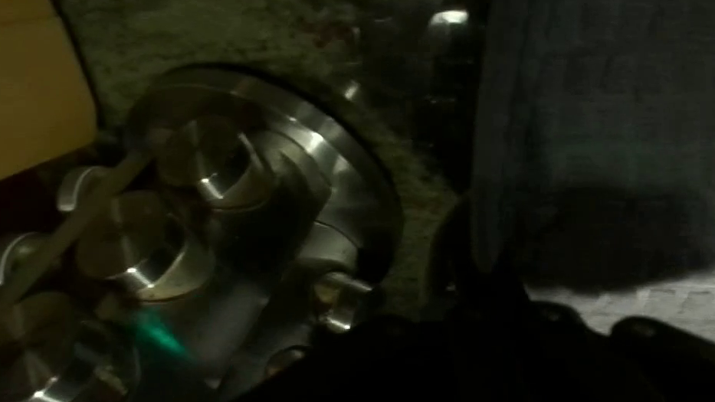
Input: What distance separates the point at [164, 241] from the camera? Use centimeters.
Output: Roughly 23.3 cm.
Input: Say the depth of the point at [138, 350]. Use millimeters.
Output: Somewhere near 233 mm.
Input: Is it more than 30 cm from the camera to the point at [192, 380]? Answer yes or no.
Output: no
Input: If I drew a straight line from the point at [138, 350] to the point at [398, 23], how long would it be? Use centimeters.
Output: About 18.4 cm apart.
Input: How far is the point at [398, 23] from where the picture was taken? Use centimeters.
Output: Approximately 26.4 cm.
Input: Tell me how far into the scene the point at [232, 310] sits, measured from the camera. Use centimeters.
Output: Approximately 25.8 cm.
